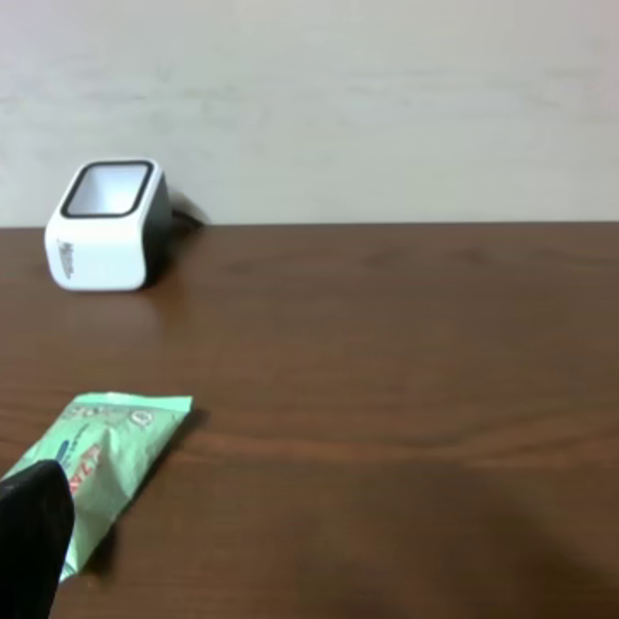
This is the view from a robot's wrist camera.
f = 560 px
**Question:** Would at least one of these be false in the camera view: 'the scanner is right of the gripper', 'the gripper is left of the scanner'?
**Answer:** Yes.

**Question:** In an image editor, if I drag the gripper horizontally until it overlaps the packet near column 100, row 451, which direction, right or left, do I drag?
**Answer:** Left.

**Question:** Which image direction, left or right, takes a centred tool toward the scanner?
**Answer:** Left.

